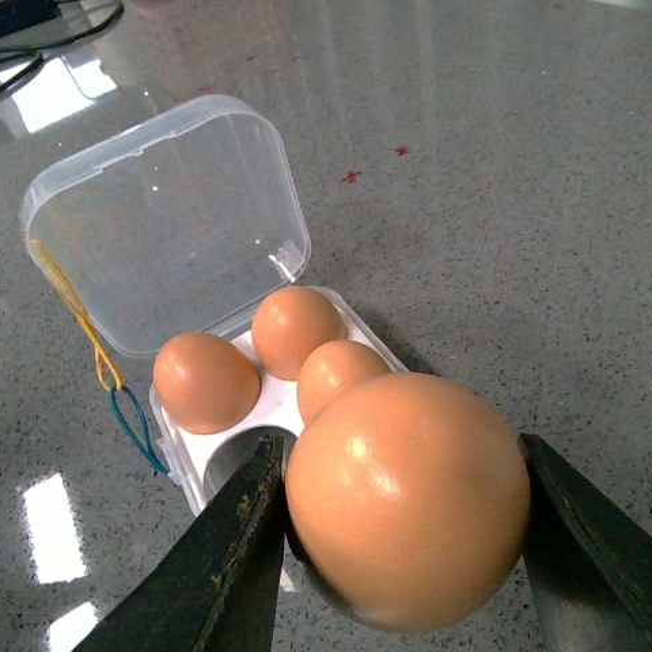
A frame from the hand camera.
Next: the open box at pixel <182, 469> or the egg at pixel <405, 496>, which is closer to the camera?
egg

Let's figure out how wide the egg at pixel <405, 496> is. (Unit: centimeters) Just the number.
3.8

